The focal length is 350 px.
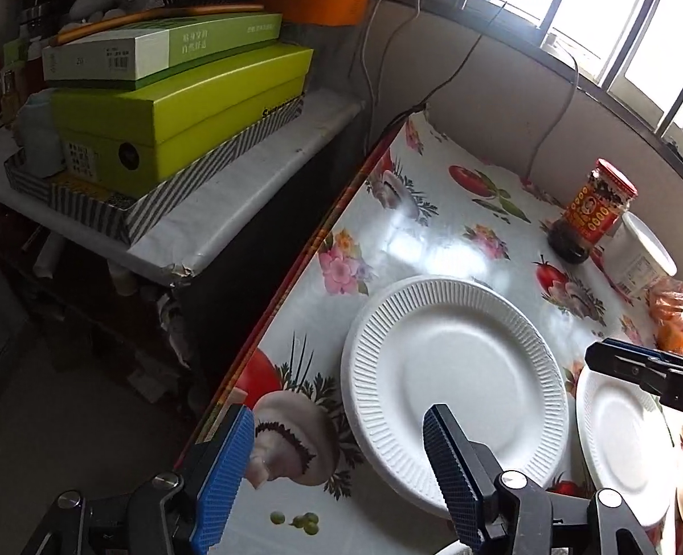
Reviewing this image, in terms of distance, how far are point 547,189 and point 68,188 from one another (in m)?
0.686

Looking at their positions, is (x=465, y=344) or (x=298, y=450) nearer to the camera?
(x=298, y=450)

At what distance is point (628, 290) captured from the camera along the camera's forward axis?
15.09 inches

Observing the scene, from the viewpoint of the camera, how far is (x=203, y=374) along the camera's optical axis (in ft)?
1.386

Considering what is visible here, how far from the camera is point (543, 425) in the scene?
0.208m

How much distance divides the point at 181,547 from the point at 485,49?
64.8cm

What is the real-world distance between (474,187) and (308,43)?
0.303 m

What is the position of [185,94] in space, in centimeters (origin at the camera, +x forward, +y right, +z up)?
(22.3, -11.6, 14.4)

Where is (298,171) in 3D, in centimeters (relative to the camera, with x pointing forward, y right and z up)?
(40.5, -5.1, 12.8)

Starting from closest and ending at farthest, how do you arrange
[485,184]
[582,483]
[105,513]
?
[105,513] < [582,483] < [485,184]

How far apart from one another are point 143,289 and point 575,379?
59.9 cm

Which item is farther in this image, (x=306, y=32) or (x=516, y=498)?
(x=306, y=32)

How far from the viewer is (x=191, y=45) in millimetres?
238

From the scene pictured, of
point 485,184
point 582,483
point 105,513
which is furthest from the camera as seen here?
point 485,184

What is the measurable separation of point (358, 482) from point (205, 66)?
13.68 inches

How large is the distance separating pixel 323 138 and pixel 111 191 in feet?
0.886

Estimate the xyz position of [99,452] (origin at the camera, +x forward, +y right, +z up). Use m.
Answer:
(0.593, -0.567, -0.387)

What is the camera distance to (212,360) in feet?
1.381

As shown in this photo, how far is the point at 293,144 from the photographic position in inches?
15.76

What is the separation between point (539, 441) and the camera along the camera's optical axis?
19.8cm

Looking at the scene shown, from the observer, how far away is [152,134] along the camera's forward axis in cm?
21.4

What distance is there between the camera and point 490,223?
15.09 inches

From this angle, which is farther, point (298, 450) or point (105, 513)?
point (298, 450)
